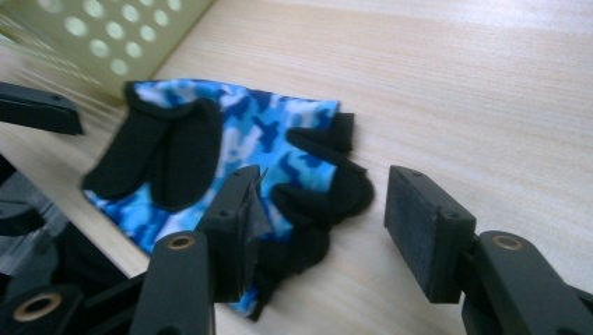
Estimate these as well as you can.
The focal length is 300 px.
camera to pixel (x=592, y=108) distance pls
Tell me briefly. In camera coordinates, pixel (x=592, y=108) has a depth of 11.5 centimetres.
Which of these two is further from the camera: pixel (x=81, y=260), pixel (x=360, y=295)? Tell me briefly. Given pixel (x=81, y=260) and pixel (x=360, y=295), the farther one from the lens is pixel (x=81, y=260).
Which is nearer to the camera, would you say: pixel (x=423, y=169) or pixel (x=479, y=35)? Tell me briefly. Of the two, pixel (x=423, y=169) and pixel (x=479, y=35), the one nearest the camera is pixel (x=423, y=169).
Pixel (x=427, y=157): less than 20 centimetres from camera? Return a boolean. True
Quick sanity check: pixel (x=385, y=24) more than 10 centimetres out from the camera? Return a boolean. True
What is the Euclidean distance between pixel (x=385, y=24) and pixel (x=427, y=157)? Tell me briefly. The straight-line distance between pixel (x=385, y=24) and pixel (x=427, y=157) is 8.6 centimetres.
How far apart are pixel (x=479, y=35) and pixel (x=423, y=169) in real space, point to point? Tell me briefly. The distance from pixel (x=479, y=35) to pixel (x=423, y=169) is 7.7 centimetres.
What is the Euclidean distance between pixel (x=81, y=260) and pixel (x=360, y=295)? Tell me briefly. The estimated distance from pixel (x=360, y=295) to pixel (x=81, y=260) is 25.3 centimetres.
